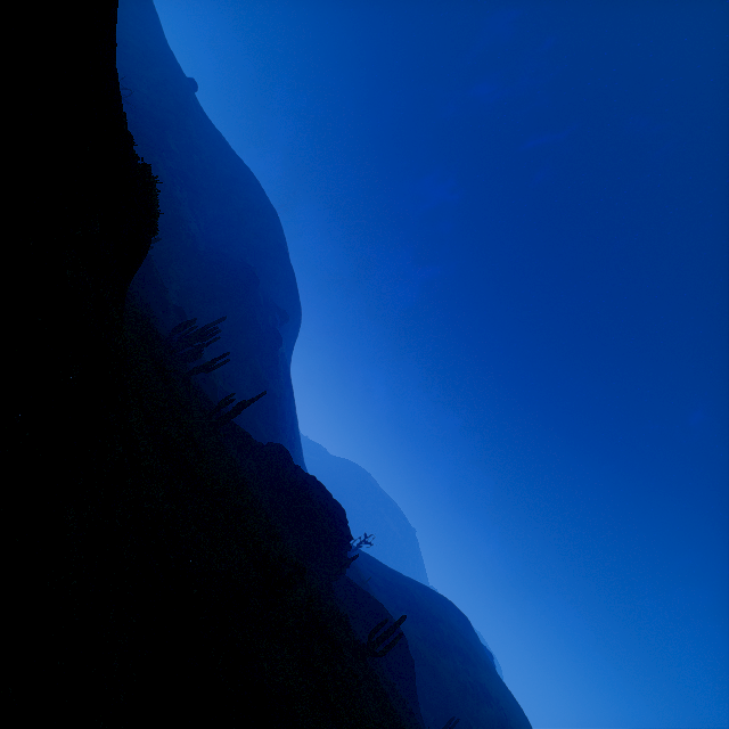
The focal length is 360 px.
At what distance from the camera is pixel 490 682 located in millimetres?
66750

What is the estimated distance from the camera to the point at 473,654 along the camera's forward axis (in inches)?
2795

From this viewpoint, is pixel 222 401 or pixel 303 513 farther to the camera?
pixel 303 513

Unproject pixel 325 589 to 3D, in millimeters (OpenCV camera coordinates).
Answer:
(-2744, 15709, 25453)

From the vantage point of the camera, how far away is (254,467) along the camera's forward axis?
3138cm

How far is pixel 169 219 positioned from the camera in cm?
6331

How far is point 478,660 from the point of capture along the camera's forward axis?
2800 inches

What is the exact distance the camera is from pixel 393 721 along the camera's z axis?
1504cm

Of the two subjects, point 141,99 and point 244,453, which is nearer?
point 244,453

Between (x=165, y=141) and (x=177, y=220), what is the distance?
20190 mm

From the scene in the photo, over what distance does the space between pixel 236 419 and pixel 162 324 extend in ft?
74.7

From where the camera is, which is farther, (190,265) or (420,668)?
(190,265)

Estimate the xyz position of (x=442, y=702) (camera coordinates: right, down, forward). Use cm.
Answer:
(1137, 4922, 5312)

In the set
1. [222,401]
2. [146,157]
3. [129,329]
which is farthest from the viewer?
[146,157]

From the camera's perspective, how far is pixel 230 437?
30.0 meters

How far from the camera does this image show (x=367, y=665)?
18.8 meters

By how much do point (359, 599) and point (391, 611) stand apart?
106 feet

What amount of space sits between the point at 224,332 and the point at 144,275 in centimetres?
2537

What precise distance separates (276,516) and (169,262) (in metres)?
50.0

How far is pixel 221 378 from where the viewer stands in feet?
194

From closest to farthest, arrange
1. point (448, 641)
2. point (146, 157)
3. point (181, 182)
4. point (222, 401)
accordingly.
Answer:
point (222, 401) → point (146, 157) → point (448, 641) → point (181, 182)

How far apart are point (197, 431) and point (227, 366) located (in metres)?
51.1

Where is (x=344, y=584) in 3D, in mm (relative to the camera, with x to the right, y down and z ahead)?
(-2182, 24131, 39906)
